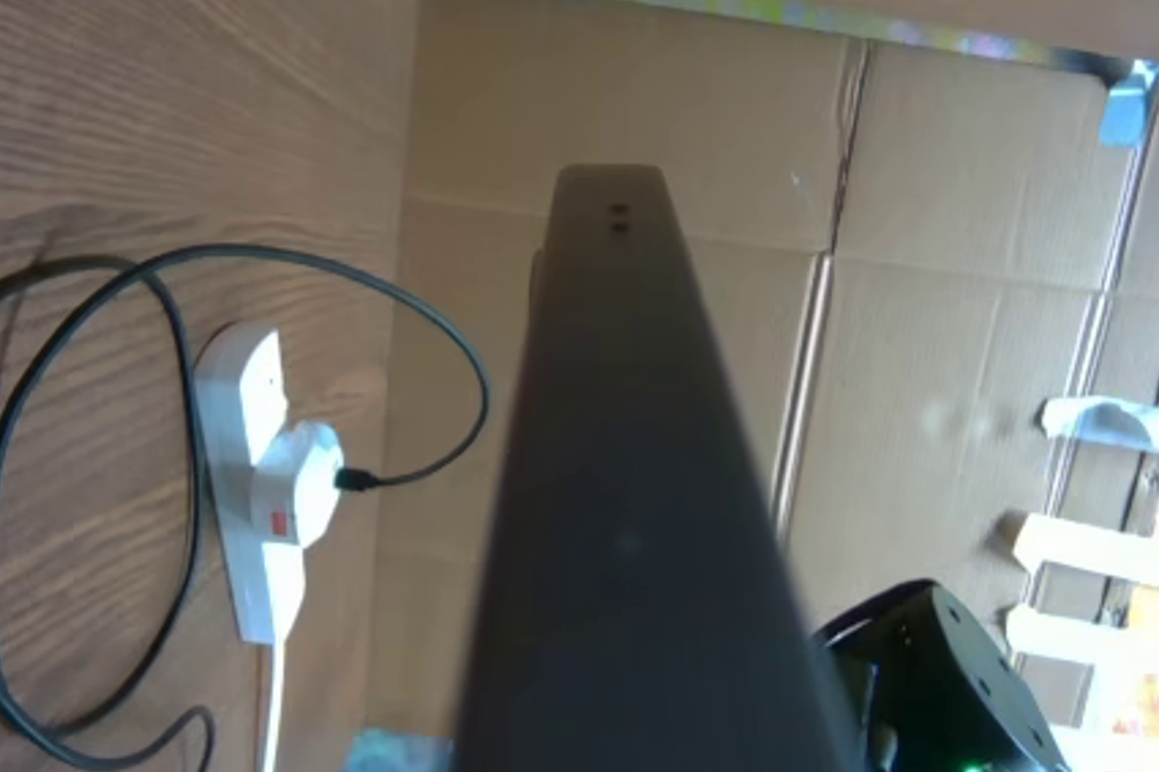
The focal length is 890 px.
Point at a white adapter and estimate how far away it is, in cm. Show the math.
Pixel: (274, 465)
Opposite edges: (214, 491), (340, 468)
Span in pixels = sqrt((340 - 214)**2 + (491 - 468)**2) = 128 px
Actual span ~ 6.6 cm
Distance from the camera = focal length * actual span / span in pixels = 890 * 6.6 / 128 = 45.9 cm
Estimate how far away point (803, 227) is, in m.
0.926
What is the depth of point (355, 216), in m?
0.707
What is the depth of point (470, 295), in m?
0.926
